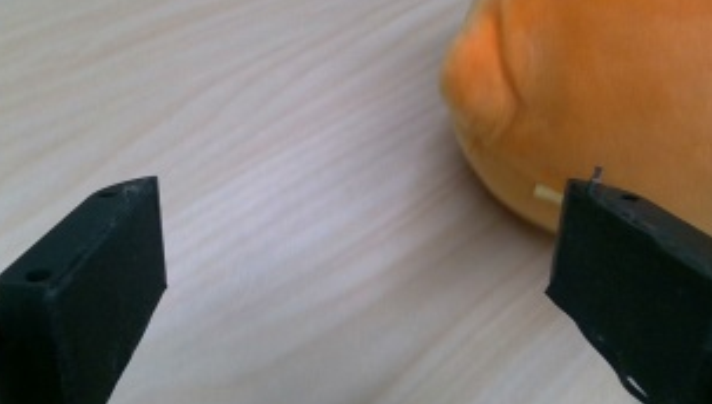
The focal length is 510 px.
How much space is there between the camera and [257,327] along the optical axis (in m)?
0.17

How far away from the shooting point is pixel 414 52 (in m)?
0.25

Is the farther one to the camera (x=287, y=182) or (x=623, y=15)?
(x=287, y=182)

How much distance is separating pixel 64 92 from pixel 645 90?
22.0 centimetres

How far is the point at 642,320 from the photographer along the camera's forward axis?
81 millimetres

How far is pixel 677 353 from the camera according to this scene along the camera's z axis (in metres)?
0.07

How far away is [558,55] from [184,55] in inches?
6.54

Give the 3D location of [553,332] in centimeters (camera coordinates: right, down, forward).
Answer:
(6.8, 4.5, 18.4)

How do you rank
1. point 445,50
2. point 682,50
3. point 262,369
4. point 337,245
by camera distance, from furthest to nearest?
point 445,50
point 337,245
point 262,369
point 682,50

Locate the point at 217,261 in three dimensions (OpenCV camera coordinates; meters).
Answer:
(-0.050, 0.022, 0.182)

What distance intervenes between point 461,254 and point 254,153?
92 mm

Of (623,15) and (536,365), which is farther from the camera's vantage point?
(536,365)

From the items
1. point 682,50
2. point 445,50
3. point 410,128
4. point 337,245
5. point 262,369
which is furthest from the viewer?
point 445,50

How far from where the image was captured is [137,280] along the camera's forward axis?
0.280 ft

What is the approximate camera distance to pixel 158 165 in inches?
7.89

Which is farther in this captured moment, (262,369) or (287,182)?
(287,182)

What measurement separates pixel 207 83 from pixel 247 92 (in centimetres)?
1.9

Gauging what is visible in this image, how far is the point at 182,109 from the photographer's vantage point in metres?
0.22

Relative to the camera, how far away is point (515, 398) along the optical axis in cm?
17.1

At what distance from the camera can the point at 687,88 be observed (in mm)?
141

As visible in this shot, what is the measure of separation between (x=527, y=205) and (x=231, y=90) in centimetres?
13.4

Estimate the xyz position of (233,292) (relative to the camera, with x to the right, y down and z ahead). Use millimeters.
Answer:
(-43, 32, 177)

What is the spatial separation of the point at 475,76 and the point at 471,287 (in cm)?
7.7
